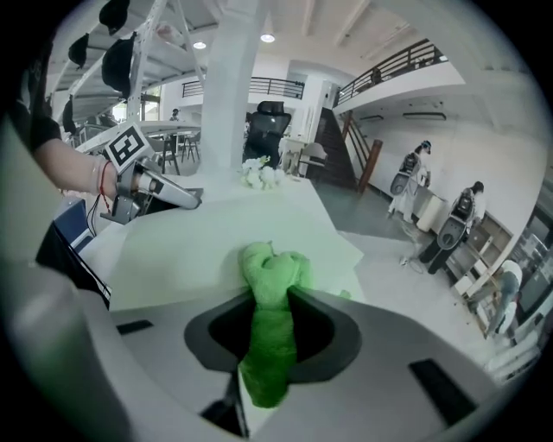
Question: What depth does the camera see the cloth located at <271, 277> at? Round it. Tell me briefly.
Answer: About 4 inches from the camera.

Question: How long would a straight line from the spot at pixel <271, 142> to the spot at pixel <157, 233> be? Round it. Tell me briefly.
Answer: Approximately 59 inches.

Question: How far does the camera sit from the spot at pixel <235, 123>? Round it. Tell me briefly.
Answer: Looks like 26 inches.

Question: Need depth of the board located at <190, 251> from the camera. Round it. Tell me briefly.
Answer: Close to 5 inches.

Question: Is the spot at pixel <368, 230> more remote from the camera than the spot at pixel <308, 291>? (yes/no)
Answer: yes

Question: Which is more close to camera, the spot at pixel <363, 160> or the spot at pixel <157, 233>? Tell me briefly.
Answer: The spot at pixel <157, 233>.

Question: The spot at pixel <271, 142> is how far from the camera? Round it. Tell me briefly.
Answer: Looks like 52 inches.

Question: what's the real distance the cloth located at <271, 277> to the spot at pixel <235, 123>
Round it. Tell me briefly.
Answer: Around 35 inches.

